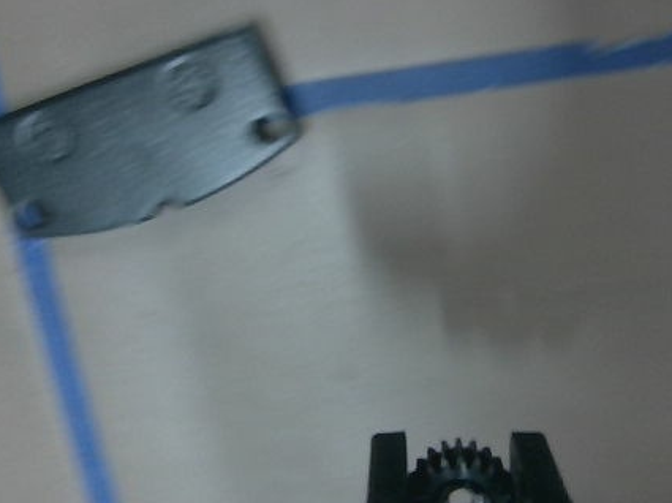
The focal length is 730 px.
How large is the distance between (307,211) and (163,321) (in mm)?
58

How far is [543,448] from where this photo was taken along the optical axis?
144 mm

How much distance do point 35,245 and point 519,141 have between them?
0.149 metres

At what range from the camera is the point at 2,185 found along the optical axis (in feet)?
0.727

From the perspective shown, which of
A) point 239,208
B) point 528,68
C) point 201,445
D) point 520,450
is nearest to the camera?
point 520,450

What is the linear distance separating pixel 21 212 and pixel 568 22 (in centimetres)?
16.6

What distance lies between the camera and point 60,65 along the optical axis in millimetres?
219

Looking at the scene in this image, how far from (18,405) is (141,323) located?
0.167 ft

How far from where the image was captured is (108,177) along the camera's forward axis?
216 mm

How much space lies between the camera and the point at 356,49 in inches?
8.10

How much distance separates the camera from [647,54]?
19.5 centimetres

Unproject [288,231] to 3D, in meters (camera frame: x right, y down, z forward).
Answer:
(-0.014, -0.006, 0.221)

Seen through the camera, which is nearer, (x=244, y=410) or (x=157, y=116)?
(x=157, y=116)

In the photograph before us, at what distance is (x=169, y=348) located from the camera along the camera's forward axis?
235 mm

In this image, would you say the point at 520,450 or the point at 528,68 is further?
the point at 528,68

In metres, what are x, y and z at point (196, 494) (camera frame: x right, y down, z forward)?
(-0.045, 0.078, 0.246)

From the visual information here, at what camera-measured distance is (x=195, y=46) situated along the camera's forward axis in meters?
0.205

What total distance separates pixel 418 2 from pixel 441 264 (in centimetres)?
7.6

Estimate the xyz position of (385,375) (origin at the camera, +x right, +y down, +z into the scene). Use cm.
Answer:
(1.5, 3.8, 22.8)

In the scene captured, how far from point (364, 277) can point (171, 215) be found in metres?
0.061

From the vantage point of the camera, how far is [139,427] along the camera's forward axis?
9.58 inches

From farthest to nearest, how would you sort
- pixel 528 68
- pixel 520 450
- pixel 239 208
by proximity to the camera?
pixel 239 208 > pixel 528 68 > pixel 520 450

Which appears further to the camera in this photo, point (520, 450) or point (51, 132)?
point (51, 132)
